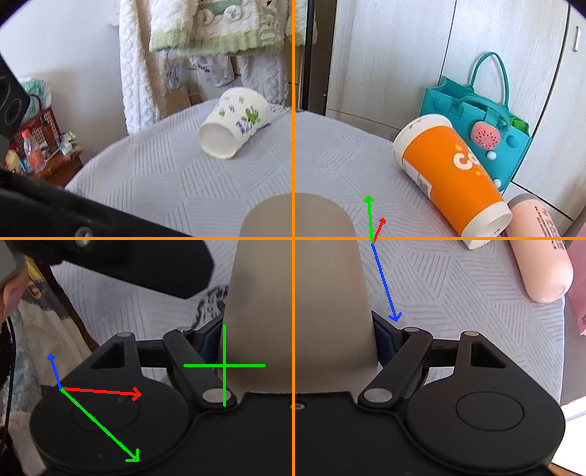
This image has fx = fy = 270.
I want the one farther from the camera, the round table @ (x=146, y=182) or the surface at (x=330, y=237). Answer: The round table @ (x=146, y=182)
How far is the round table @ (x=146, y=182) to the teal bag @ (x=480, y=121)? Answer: ~0.681 metres
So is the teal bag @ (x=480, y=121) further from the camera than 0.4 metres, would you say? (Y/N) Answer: Y
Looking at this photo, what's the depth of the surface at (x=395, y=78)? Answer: ~0.661 metres
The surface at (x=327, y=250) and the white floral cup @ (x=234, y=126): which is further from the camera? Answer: The white floral cup @ (x=234, y=126)
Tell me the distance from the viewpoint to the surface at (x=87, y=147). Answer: ~0.978 metres
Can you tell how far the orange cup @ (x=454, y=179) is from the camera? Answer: ~0.215 metres
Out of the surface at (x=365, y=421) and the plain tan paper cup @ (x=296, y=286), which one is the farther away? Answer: The plain tan paper cup @ (x=296, y=286)
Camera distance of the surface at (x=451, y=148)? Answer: ~0.220 metres
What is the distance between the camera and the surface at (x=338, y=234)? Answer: ~0.126 metres
